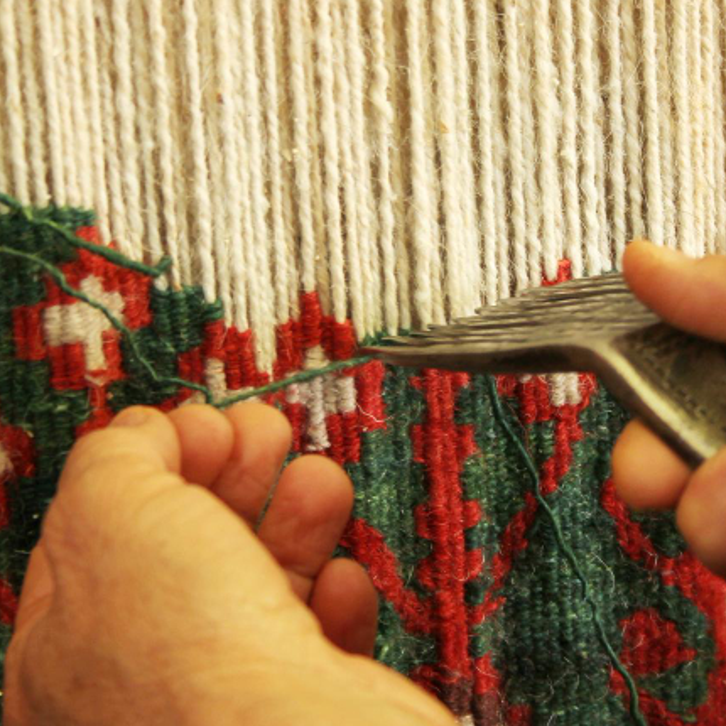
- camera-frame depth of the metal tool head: 24cm
